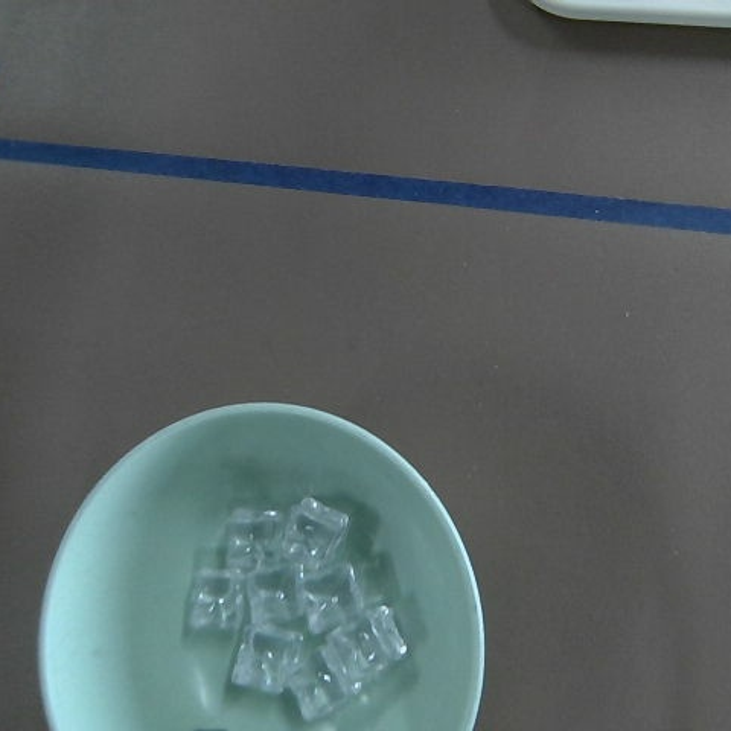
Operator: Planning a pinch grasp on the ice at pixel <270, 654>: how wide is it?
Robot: about 2.2 cm
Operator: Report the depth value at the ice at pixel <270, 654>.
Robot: about 24.9 cm
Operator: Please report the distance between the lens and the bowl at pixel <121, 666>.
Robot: about 23.7 cm
